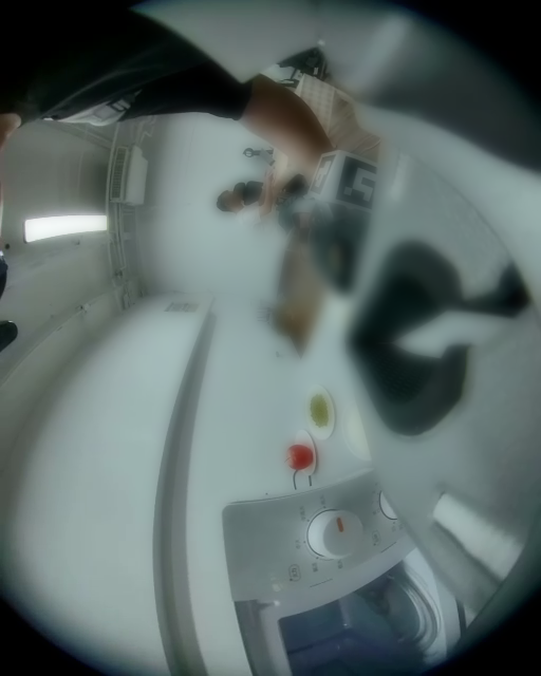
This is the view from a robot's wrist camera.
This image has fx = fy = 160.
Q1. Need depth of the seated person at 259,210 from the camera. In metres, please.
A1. Approx. 1.41 meters

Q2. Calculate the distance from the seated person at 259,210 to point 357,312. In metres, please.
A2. Approx. 1.91 meters

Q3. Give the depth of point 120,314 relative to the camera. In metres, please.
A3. Approx. 2.12 meters

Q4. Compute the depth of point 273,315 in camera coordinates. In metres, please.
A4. Approx. 2.62 meters

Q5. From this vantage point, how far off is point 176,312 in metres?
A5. Approx. 2.41 meters

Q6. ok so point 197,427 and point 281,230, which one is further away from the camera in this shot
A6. Point 281,230

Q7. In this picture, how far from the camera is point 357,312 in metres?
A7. Approx. 0.08 meters

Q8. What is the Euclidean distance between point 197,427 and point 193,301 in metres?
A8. Approx. 2.37 meters

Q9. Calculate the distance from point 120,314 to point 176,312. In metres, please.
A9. Approx. 1.03 meters

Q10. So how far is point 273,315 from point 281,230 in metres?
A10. Approx. 1.30 meters

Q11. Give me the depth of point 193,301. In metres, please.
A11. Approx. 2.84 meters

